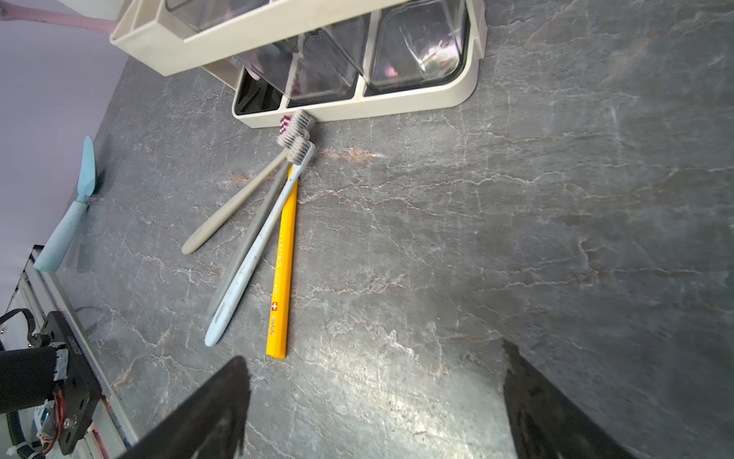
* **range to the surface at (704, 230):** 117 mm
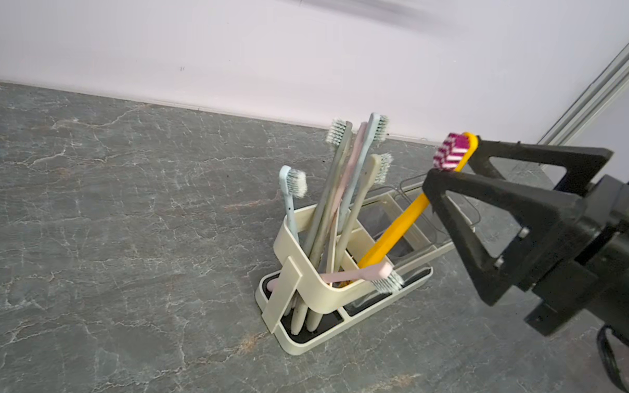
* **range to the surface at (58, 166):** 383 mm
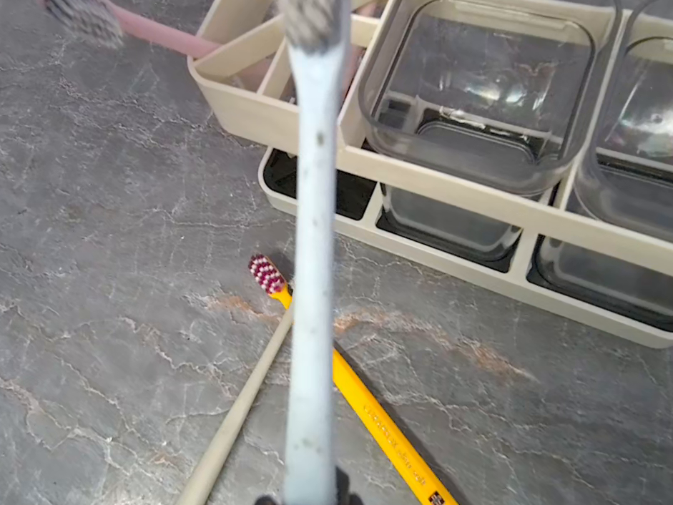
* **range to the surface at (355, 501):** 94 mm
